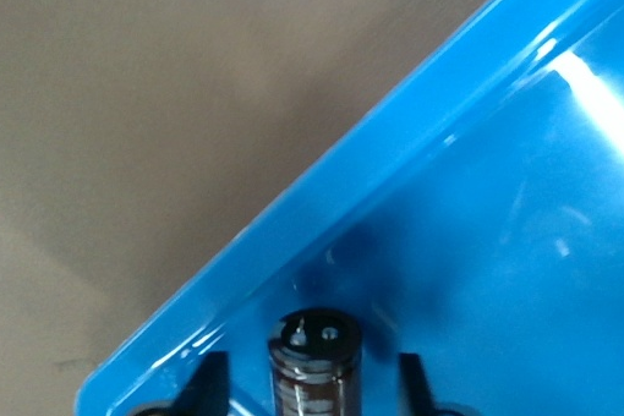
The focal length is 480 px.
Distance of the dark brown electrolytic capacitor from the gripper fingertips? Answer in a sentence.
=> It measures 3.9 cm.
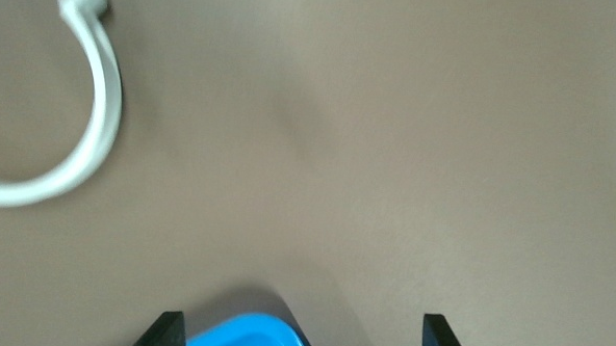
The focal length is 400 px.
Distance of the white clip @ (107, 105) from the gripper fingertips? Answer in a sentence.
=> It measures 22.3 cm.
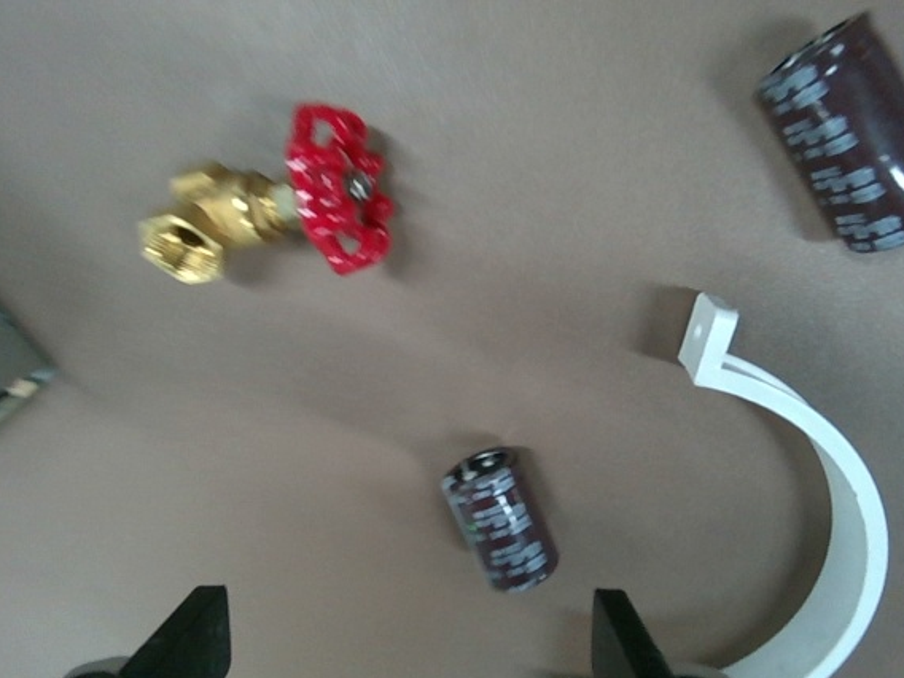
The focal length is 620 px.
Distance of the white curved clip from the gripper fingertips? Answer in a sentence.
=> It measures 16.4 cm.
